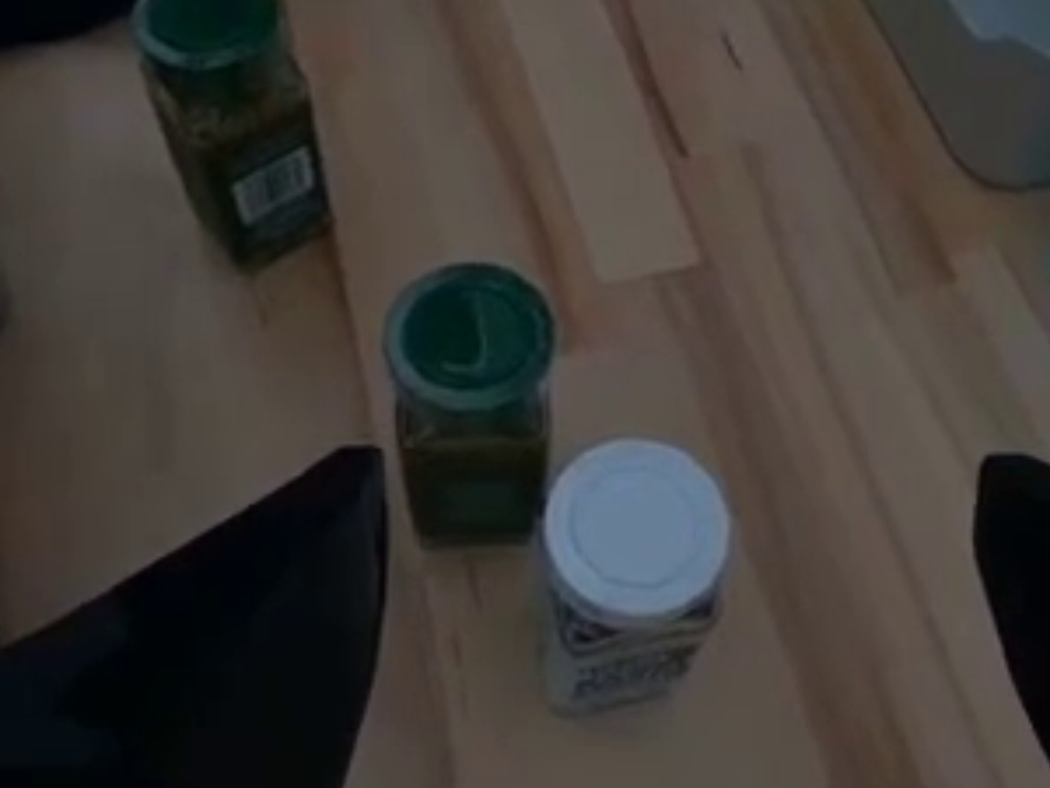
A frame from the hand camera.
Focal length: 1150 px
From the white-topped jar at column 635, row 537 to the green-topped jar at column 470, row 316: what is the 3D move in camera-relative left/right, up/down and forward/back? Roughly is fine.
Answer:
left: 2 in, then up: 2 in, then forward: 1 in
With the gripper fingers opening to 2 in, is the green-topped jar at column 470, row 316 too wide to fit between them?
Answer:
nope
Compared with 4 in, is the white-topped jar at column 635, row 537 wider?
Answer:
nope
